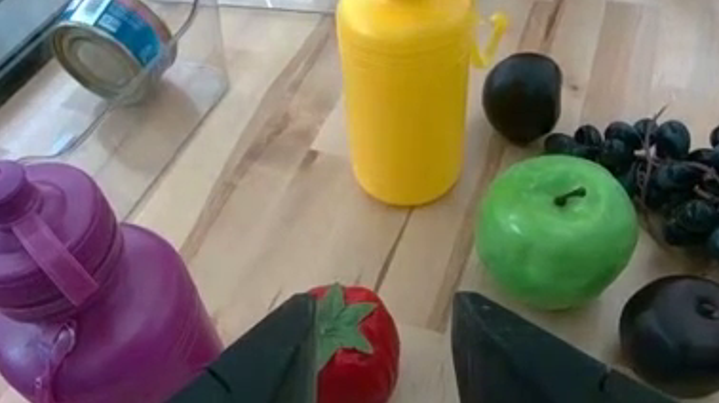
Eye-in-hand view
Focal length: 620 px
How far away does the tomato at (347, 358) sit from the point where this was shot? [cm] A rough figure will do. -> 27 cm
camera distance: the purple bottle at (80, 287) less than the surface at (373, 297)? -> yep
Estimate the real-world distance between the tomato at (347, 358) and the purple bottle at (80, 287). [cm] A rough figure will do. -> 13 cm
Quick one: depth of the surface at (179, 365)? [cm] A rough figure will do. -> 21 cm
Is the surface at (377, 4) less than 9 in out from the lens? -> nope
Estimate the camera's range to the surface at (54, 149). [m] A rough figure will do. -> 0.46 m
